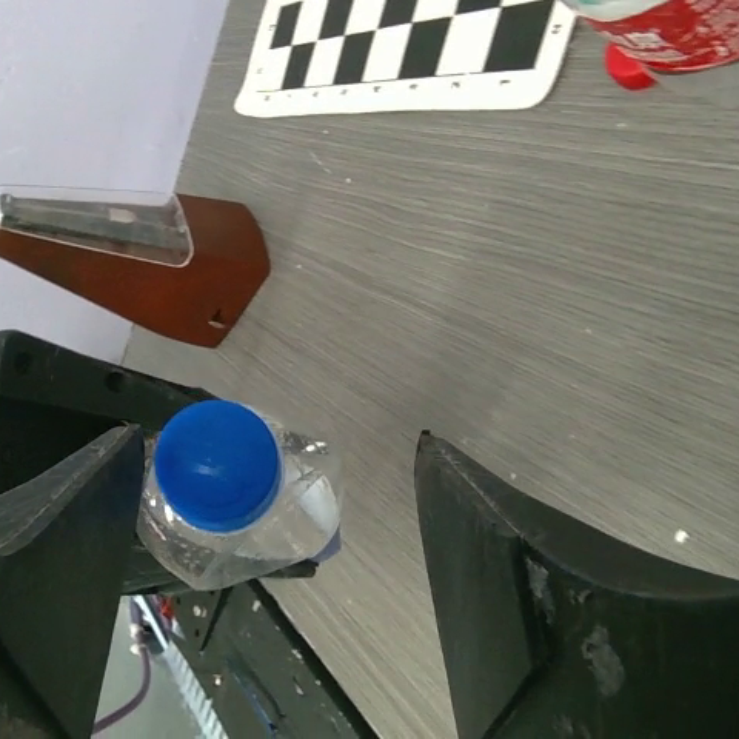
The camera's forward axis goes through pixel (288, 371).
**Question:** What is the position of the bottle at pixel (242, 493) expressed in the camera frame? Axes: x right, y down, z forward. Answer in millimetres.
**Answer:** (-11, 28, 152)

